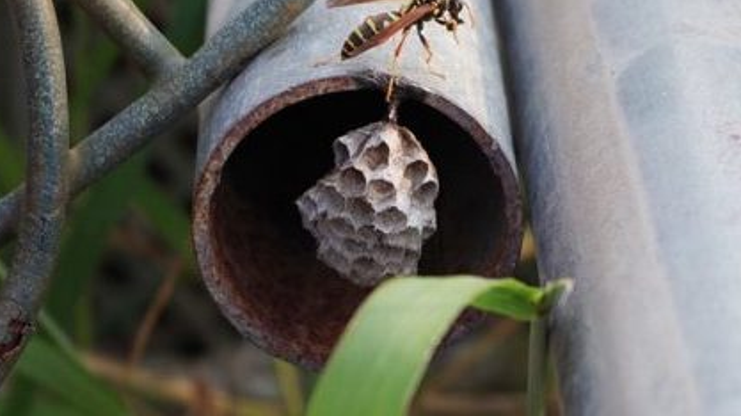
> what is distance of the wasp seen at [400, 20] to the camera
42.2 centimetres
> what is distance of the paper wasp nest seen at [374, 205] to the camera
42.4 centimetres
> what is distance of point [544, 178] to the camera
43.4 centimetres
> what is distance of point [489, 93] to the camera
43.0 centimetres
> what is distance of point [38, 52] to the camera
42.5 centimetres
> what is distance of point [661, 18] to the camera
44.0 centimetres
